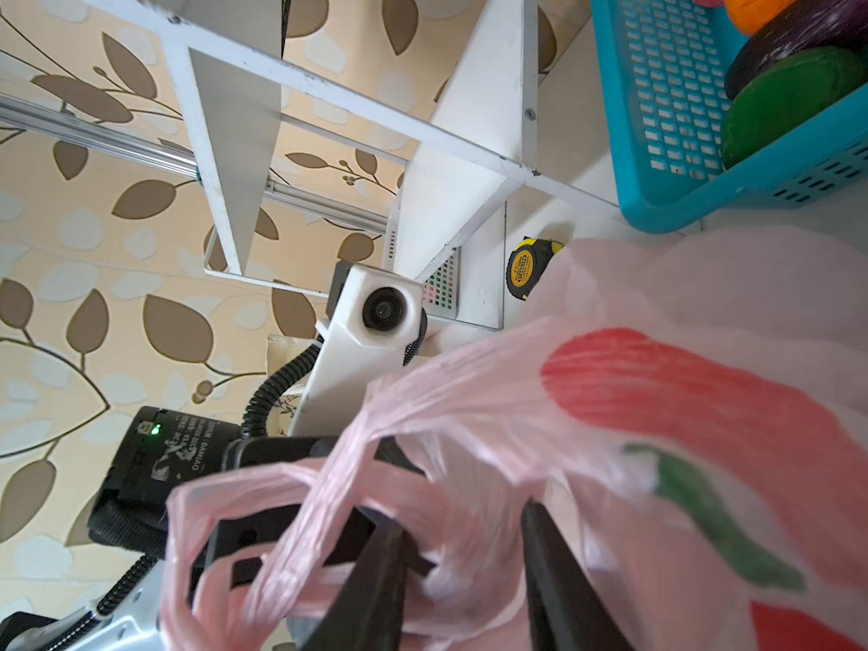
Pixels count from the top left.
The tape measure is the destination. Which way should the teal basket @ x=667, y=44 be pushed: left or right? left
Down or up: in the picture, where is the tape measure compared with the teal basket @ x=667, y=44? down
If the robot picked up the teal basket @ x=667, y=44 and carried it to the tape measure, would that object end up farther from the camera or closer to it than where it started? farther
